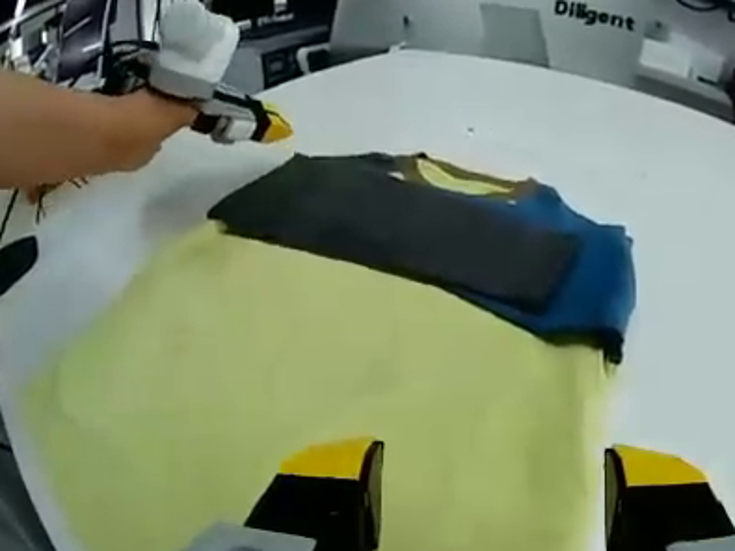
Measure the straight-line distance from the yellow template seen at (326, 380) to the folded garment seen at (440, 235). 139 millimeters.
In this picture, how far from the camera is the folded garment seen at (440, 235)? 287 millimeters.
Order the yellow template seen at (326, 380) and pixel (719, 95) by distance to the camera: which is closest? The yellow template seen at (326, 380).
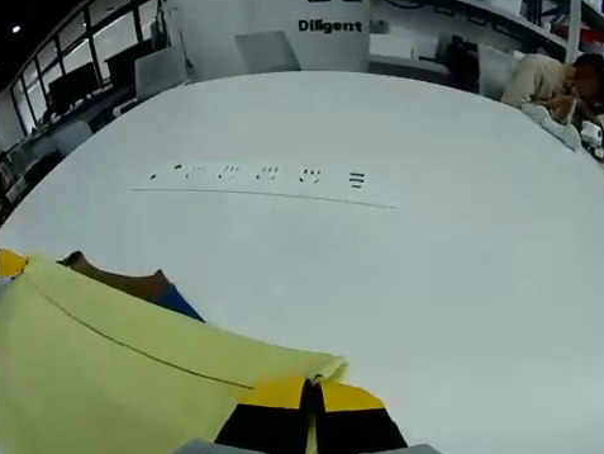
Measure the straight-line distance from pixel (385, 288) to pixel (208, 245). 128 millimeters.
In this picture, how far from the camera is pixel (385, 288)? 152 millimeters.
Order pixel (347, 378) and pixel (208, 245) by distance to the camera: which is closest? Pixel (347, 378).
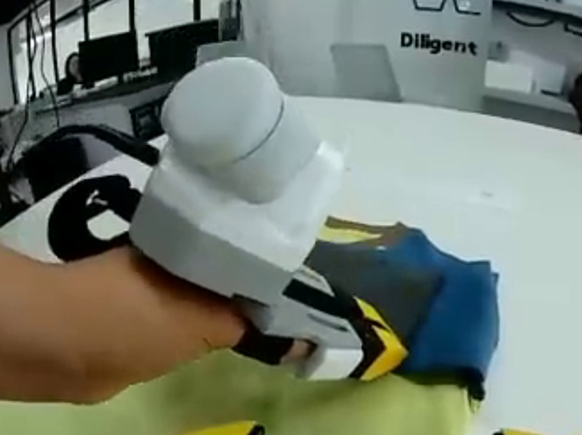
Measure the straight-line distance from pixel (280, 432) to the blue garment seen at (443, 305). 143 millimeters.
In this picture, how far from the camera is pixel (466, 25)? 2118 millimeters.
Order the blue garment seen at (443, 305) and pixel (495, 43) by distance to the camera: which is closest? The blue garment seen at (443, 305).
